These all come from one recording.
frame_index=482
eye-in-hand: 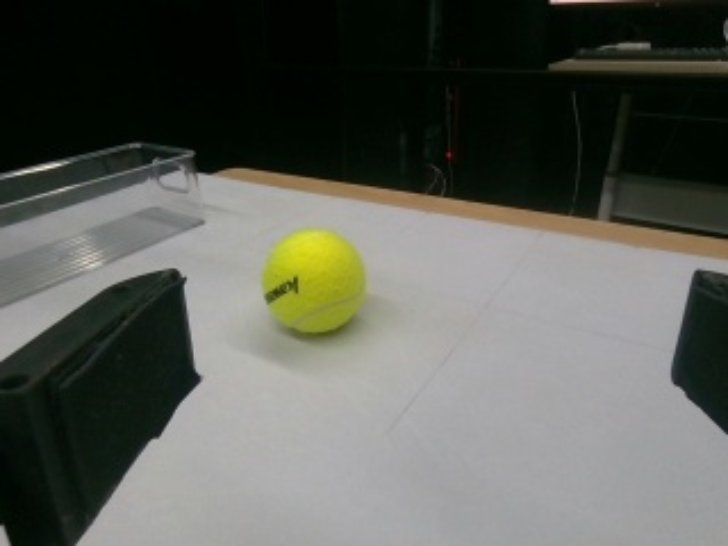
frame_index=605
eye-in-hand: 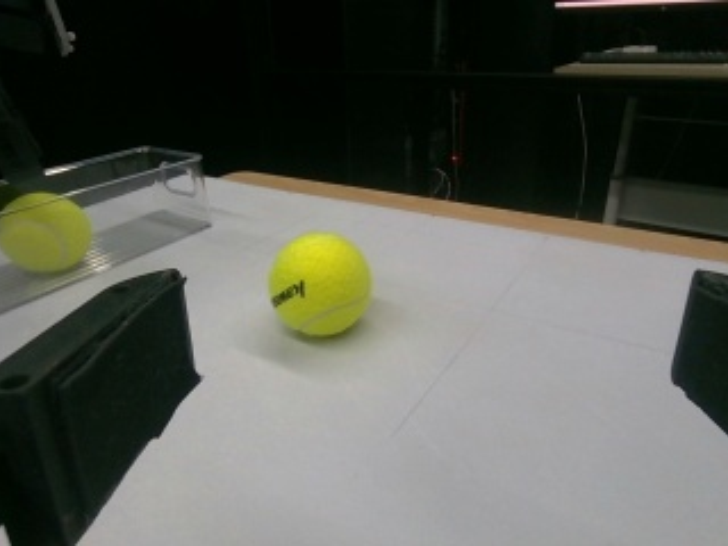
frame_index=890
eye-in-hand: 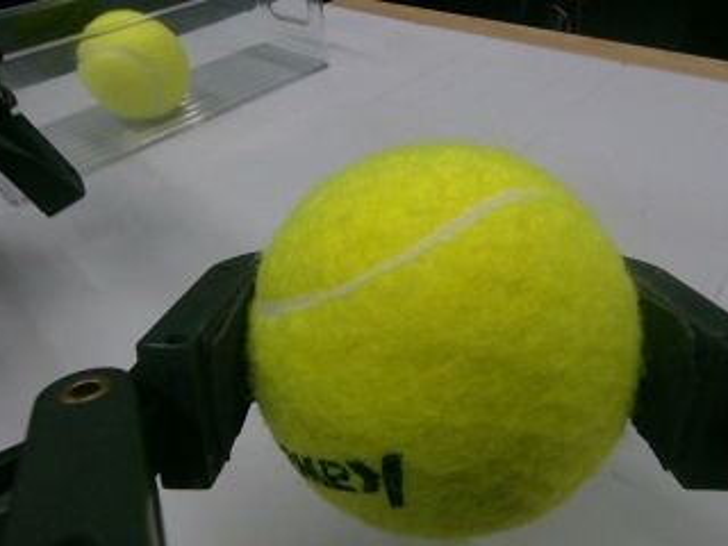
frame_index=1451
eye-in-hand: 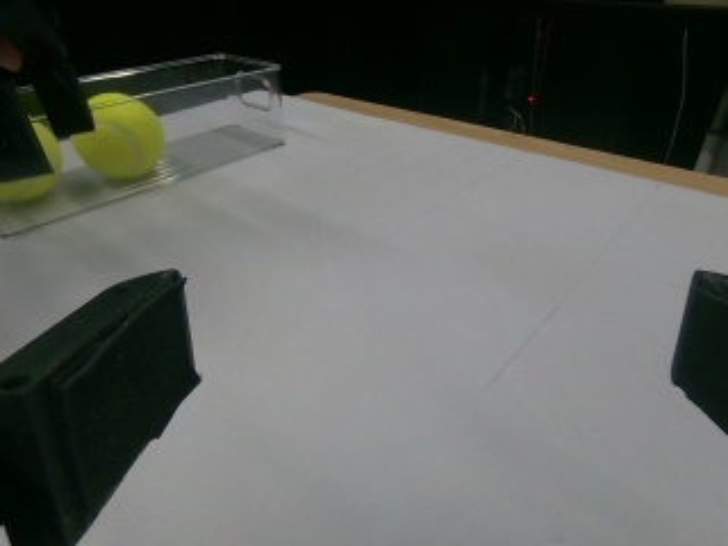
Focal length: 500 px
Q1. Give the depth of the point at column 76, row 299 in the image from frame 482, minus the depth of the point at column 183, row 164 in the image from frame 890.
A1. 8.2 cm

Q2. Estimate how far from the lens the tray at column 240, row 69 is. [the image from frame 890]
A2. roughly 35.0 cm

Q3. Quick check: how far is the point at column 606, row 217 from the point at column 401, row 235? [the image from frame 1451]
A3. roughly 14.9 cm

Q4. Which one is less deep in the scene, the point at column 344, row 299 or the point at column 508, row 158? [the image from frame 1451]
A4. the point at column 344, row 299

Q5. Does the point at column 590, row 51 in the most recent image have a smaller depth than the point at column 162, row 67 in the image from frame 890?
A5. nope

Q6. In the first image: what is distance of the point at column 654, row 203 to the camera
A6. roughly 151.9 cm

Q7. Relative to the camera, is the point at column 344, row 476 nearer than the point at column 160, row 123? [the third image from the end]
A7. yep

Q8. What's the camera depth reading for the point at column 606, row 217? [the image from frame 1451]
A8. roughly 34.2 cm

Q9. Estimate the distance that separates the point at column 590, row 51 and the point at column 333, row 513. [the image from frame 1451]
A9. roughly 172.3 cm

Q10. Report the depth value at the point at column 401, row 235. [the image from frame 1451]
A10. roughly 32.9 cm

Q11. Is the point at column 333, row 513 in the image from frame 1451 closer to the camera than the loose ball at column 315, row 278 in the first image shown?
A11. yep

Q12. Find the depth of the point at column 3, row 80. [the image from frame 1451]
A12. roughly 20.3 cm

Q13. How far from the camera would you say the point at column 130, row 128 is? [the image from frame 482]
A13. roughly 102.2 cm

